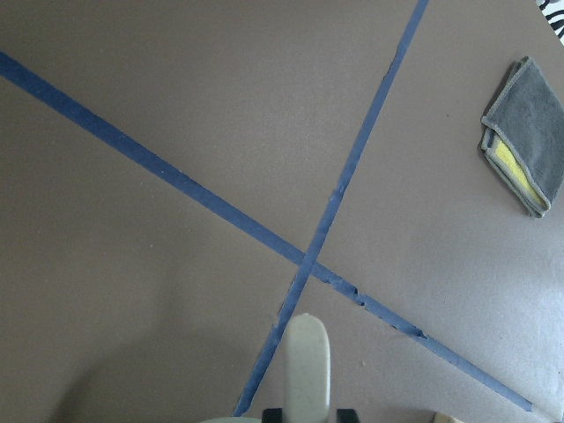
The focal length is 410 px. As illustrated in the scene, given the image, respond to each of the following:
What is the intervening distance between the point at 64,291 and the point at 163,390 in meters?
0.076

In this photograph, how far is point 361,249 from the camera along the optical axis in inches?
11.98

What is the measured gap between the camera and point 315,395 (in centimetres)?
14.5

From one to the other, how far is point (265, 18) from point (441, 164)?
192mm

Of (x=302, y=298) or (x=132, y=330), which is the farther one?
(x=302, y=298)

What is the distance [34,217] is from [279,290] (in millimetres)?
144

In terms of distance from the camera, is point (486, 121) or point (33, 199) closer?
point (33, 199)

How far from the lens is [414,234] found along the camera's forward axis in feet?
1.099

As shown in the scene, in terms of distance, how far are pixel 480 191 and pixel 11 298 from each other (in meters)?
0.374

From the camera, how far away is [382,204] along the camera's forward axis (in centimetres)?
31.8

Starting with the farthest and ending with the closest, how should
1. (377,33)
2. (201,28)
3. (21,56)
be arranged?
(377,33) → (201,28) → (21,56)

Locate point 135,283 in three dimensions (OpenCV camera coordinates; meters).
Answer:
(-0.079, 0.037, 0.220)

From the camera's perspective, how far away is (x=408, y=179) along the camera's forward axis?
1.096 ft

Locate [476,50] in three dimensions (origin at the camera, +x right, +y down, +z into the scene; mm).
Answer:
(186, -157, 392)

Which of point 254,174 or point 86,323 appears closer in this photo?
point 86,323

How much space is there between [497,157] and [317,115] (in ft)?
0.678

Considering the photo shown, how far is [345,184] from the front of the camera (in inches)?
11.75

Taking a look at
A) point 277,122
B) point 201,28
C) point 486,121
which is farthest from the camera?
point 486,121

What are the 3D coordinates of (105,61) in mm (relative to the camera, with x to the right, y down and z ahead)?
(-94, -81, 217)

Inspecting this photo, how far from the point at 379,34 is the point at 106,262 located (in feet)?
0.858

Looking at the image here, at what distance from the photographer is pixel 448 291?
0.355 m

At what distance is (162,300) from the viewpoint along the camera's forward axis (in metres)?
0.227

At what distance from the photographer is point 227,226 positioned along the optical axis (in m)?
0.249
